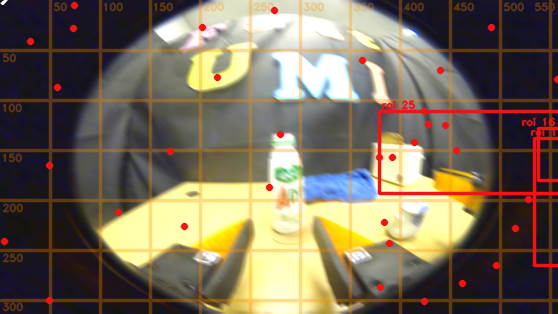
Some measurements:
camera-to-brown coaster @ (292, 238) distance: 21.7 centimetres
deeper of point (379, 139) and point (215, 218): point (379, 139)
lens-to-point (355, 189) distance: 37.6 centimetres
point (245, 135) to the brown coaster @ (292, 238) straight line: 42.4 centimetres
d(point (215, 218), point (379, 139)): 72.7 centimetres
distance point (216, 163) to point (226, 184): 11.3 centimetres
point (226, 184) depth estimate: 56.3 centimetres
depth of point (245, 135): 50.5 centimetres
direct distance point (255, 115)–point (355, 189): 45.4 centimetres
